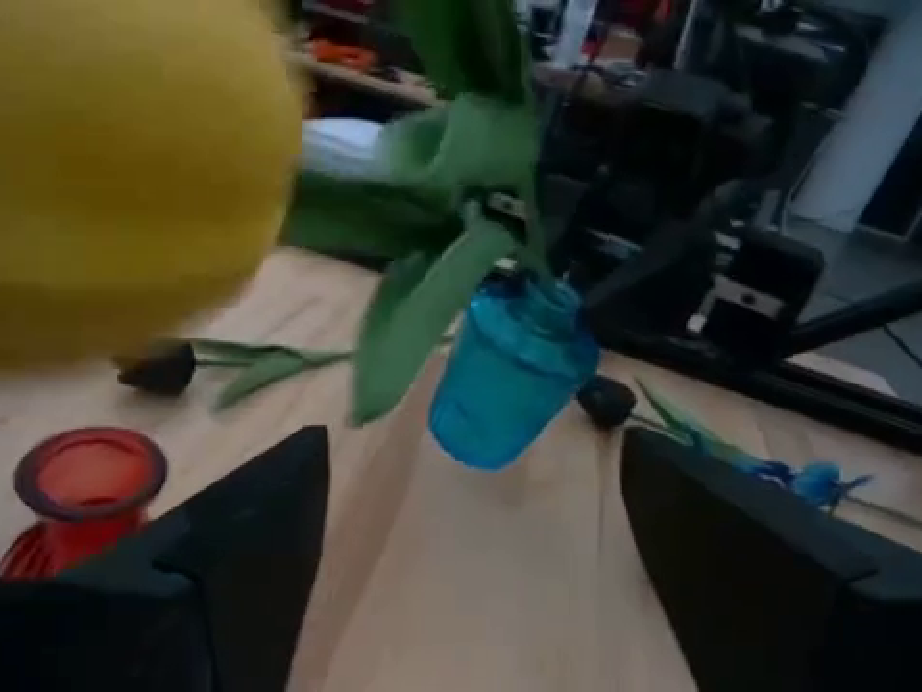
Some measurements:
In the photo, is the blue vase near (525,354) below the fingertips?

no

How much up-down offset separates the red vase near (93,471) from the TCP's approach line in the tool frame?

down by 1.4 inches

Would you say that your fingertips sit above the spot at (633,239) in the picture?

no

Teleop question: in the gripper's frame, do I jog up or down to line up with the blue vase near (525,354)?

down

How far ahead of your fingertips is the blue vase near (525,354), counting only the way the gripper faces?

around 6.6 inches

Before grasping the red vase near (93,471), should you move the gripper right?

no

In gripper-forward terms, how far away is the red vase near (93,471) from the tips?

around 2.1 inches

